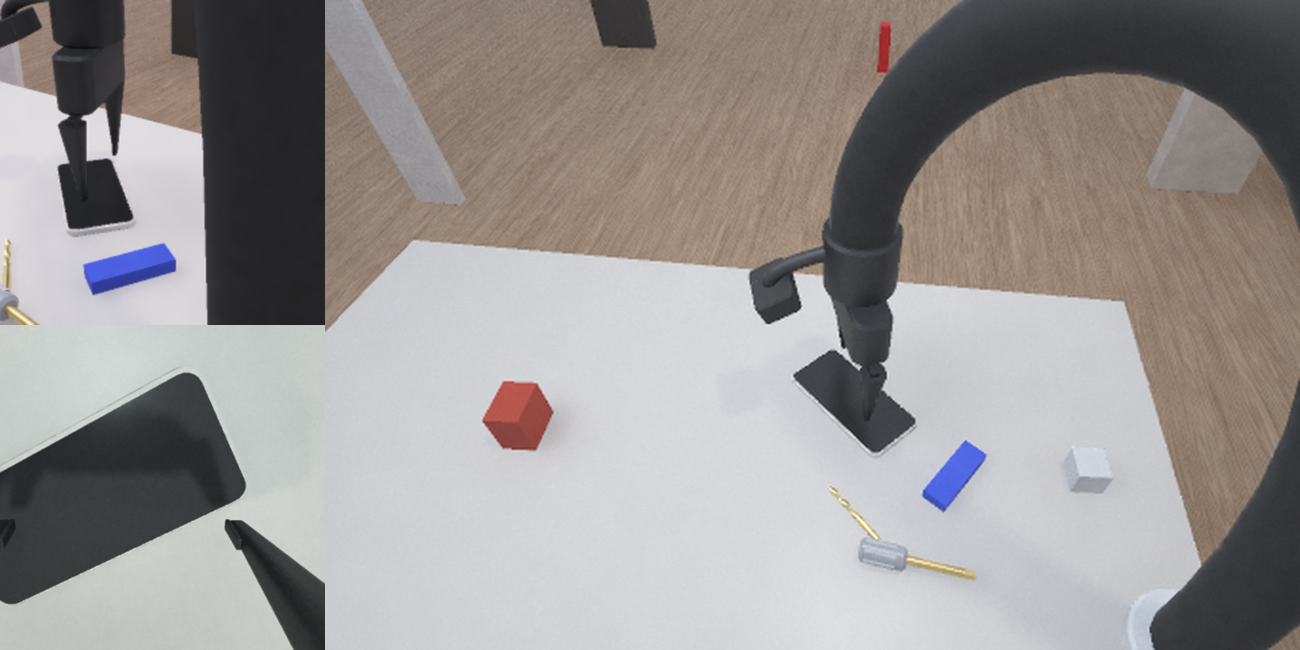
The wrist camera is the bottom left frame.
Q1. Compare the phone @ (101, 486) with the spot at (235, 612): which one is closer to the camera? Reply in plain English.
A1. Of the spot at (235, 612) and the phone @ (101, 486), the one nearer the lens is the phone @ (101, 486).

Q2. Which is farther out, the spot at (176, 329) or the spot at (157, 573)? Reply in plain English.
A2. As for the spot at (176, 329) and the spot at (157, 573), the farther away is the spot at (157, 573).

Q3. How far is the phone @ (101, 486) from the spot at (157, 573)? Reply in plain English.
A3. The spot at (157, 573) lies at a distance from the phone @ (101, 486) of about 62 millimeters.

Q4. Is the spot at (33, 514) farther from the camera than the spot at (87, 639)?
A4. nope

Q5. Where along the depth axis is the spot at (198, 541), counting from the camera? Reply in plain English.
A5. Measured from the camera, the spot at (198, 541) is 191 millimeters away.

Q6. Could you tell me how far apart the spot at (194, 360) and the spot at (198, 541) really are? Reply in plain English.
A6. The Euclidean distance from the spot at (194, 360) to the spot at (198, 541) measures 90 millimeters.

Q7. Find the distance between the spot at (194, 360) and the camera. Reply in plain English.
A7. The spot at (194, 360) lies at roughly 157 millimeters from the camera.

Q8. How far would I have to move to get from the spot at (33, 514) to the spot at (235, 612) in a straight line? Reply in plain English.
A8. The spot at (235, 612) lies at a distance from the spot at (33, 514) of about 127 millimeters.

